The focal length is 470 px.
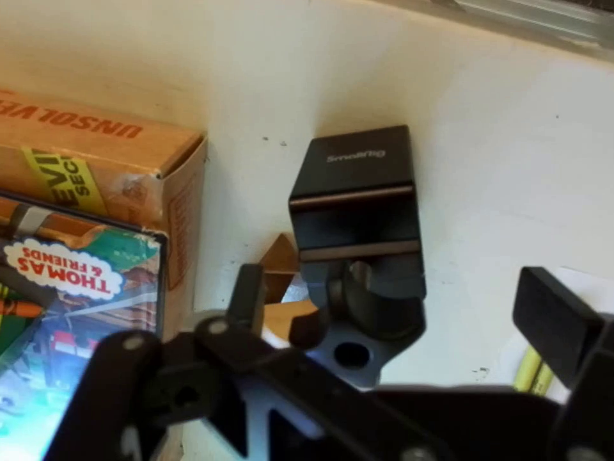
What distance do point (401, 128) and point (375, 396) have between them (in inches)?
5.91

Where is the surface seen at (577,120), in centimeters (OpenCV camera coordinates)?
(11.9, -4.8, 20.9)

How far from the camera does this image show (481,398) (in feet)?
0.308

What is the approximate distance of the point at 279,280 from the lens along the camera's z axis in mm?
261

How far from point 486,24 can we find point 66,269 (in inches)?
8.52

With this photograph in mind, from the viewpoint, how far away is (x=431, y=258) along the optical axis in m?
0.259

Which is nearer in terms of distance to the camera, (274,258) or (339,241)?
(339,241)

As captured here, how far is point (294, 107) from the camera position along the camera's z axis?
22.4cm

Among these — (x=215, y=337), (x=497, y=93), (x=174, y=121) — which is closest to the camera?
(x=215, y=337)

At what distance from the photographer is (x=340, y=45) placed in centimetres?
20.7

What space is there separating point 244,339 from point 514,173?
0.171m

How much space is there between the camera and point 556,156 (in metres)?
0.219

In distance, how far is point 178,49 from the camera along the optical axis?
217 millimetres

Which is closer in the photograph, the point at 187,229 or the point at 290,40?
the point at 290,40

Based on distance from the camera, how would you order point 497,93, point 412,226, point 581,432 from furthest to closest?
point 497,93 → point 412,226 → point 581,432

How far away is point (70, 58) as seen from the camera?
22.7cm

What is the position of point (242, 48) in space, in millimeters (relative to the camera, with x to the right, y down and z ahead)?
(-30, -83, 213)

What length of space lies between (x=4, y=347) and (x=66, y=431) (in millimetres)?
160

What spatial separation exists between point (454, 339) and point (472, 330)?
12 millimetres

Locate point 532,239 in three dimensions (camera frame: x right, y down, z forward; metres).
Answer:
(0.116, 0.004, 0.243)

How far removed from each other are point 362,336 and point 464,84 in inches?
4.84

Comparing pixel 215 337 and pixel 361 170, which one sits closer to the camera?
pixel 215 337

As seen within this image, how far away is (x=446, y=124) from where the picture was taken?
0.717 ft
